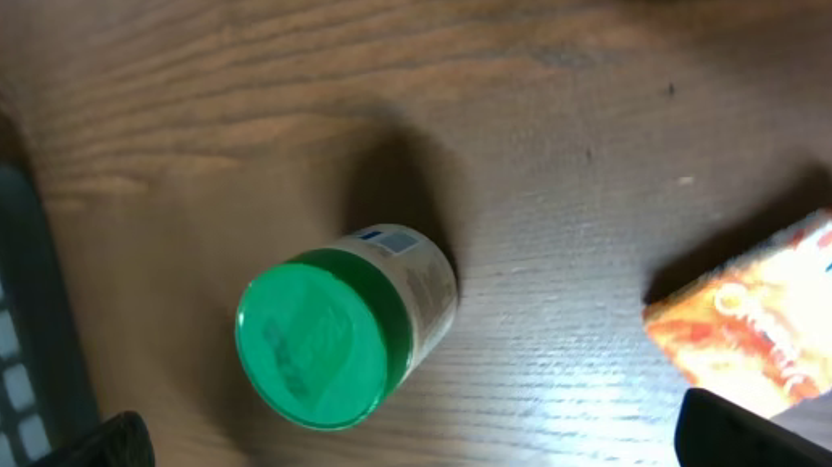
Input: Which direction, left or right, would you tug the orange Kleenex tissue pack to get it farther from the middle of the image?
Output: Right.
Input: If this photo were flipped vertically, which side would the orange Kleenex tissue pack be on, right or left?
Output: Right.
